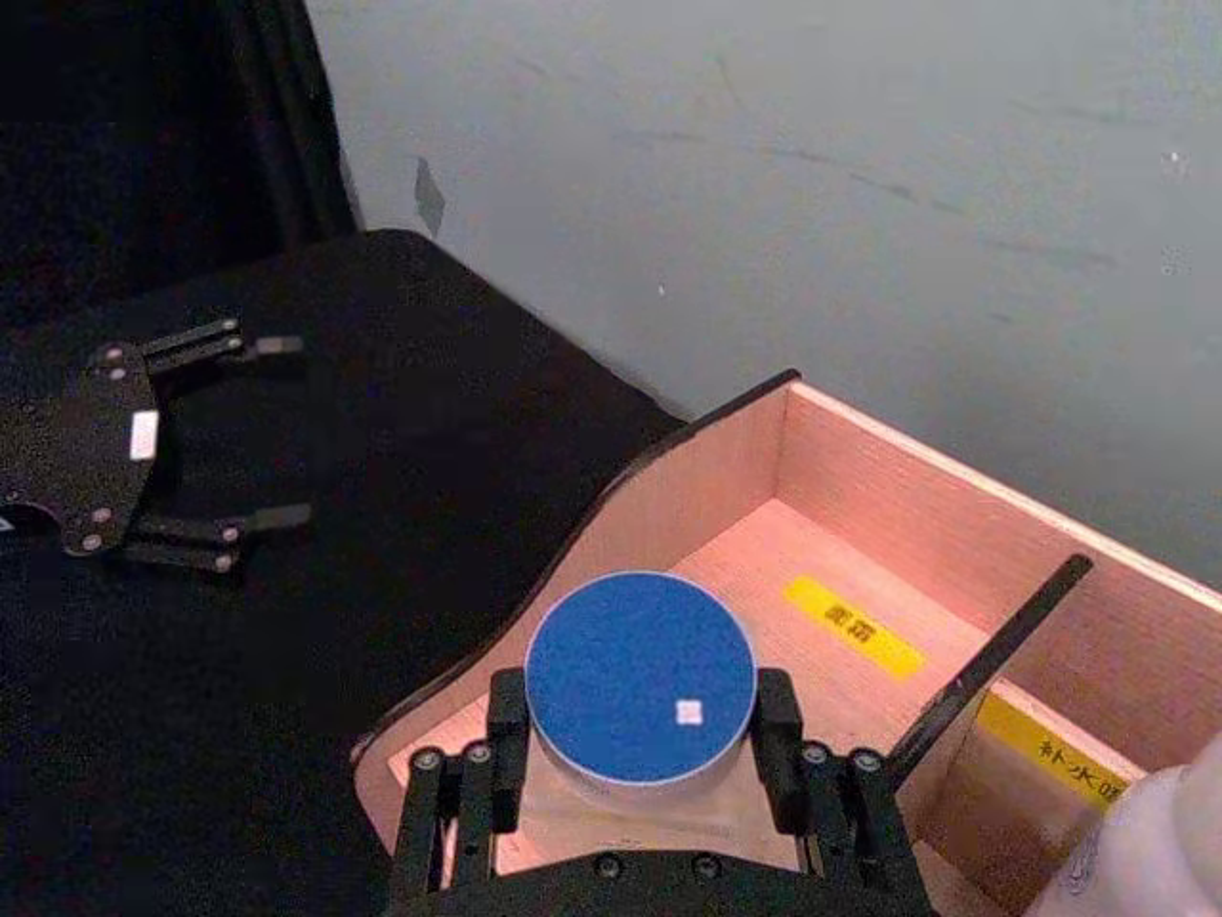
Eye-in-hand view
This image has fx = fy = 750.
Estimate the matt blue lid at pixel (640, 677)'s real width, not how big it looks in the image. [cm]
4.5 cm
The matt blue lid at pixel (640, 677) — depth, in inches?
5.8 in
